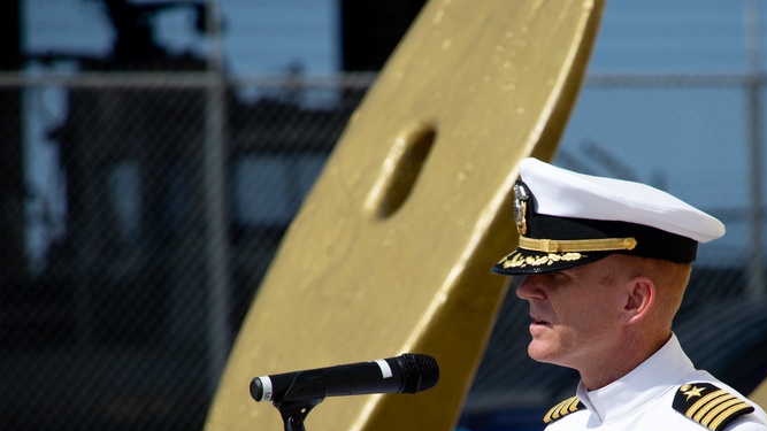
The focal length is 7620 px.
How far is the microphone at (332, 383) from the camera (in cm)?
942.4
